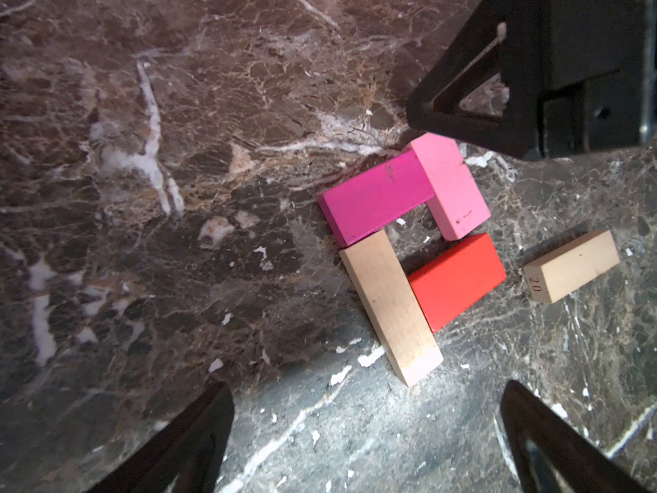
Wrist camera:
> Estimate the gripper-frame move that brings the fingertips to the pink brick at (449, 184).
5.0 centimetres to the right, then 4.1 centimetres up, then 9.7 centimetres forward
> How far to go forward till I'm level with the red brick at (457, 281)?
Around 6.9 centimetres
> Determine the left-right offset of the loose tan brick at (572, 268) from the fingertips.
14.2 centimetres to the right
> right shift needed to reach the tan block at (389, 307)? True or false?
True
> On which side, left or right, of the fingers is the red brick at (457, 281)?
Right
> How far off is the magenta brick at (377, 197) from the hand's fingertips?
Around 8.9 centimetres
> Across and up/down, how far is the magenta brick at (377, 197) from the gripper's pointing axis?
0.7 centimetres to the right, then 3.9 centimetres up
